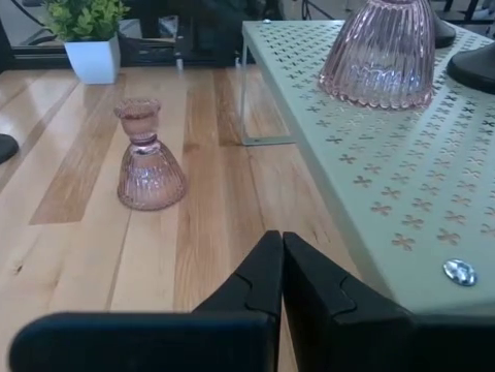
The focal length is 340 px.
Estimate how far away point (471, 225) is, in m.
0.11
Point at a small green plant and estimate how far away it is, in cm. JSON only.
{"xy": [83, 20], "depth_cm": 47.0}
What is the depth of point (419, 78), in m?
0.18
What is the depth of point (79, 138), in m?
0.41
